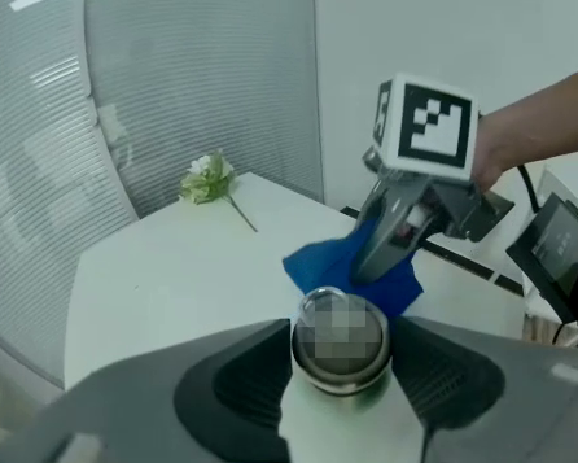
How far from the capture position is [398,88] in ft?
0.295

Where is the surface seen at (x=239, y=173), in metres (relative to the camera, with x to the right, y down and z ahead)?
(-0.251, -0.282, 0.954)

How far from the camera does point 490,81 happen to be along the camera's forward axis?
14.83 inches

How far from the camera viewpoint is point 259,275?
1.019 feet

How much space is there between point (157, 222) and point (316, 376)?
1.828 ft

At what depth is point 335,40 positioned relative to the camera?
75.8 cm

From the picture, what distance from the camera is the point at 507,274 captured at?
609mm

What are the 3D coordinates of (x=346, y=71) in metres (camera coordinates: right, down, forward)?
(0.260, -0.843, 0.817)

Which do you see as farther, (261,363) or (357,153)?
(357,153)

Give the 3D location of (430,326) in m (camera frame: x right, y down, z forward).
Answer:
(0.058, 0.042, 0.065)

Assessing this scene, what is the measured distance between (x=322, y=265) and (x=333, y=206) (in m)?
1.268

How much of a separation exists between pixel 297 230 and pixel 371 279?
8.93 inches

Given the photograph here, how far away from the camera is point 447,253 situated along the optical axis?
836 mm

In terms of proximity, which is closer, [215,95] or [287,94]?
[215,95]

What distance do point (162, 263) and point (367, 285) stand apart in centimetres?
37.3

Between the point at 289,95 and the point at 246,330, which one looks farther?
the point at 289,95

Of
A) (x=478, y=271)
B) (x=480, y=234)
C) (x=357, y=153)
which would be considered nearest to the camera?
(x=480, y=234)

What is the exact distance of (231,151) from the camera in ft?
2.894

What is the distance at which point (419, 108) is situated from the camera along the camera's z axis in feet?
0.295

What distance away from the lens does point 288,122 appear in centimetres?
98.6

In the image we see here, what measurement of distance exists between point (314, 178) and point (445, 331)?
129.5 centimetres

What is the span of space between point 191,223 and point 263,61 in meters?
0.823

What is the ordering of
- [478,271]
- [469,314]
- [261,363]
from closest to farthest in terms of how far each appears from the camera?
[261,363], [469,314], [478,271]
